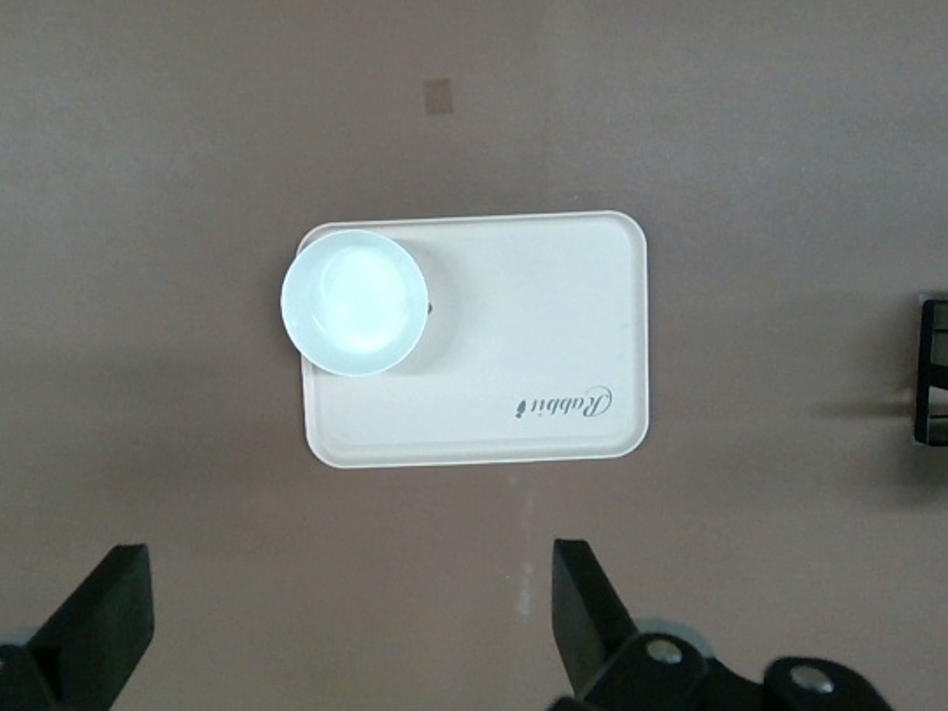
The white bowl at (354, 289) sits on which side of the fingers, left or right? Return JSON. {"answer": "left"}
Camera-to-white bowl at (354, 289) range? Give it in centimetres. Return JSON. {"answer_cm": 58.3}
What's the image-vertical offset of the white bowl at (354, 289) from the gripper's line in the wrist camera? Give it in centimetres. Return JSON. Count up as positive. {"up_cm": 3.3}
